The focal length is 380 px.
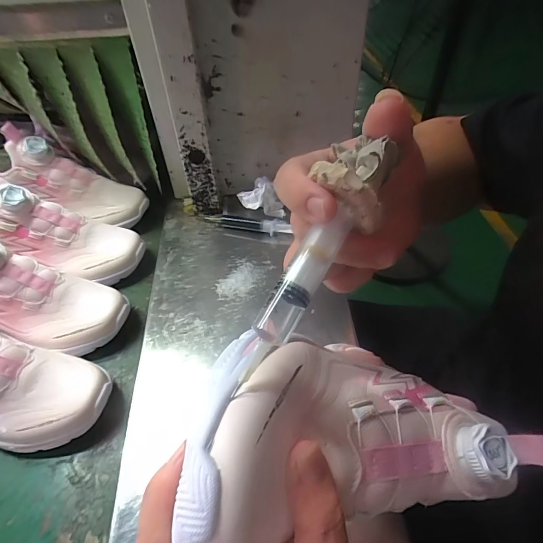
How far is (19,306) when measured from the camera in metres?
0.415

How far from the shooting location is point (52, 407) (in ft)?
1.170

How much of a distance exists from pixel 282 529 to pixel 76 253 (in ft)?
1.434

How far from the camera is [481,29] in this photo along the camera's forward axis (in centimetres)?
83.7

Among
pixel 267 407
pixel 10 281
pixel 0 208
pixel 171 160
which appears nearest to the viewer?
pixel 267 407

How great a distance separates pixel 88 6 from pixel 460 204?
42.5cm

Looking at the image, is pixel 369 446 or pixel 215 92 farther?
pixel 215 92

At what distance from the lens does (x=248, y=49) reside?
1.429ft

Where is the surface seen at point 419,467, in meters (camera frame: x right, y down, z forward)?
(0.075, 0.099, 0.191)

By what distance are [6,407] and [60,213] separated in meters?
0.241

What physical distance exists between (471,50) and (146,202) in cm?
81.7

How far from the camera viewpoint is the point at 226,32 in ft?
1.353

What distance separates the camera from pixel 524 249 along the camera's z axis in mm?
320

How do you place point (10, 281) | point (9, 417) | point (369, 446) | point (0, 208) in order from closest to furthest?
1. point (369, 446)
2. point (9, 417)
3. point (10, 281)
4. point (0, 208)

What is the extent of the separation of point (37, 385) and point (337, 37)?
1.599ft

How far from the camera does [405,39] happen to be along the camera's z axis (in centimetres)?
85.2

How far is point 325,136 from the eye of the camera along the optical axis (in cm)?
53.0

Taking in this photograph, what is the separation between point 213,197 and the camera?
539mm

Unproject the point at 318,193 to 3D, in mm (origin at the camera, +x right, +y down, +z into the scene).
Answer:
(20, -34, 162)

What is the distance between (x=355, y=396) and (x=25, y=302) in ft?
1.247

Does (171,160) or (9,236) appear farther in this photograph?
(171,160)

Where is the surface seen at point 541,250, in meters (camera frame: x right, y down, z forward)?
(0.223, -0.017, 0.313)
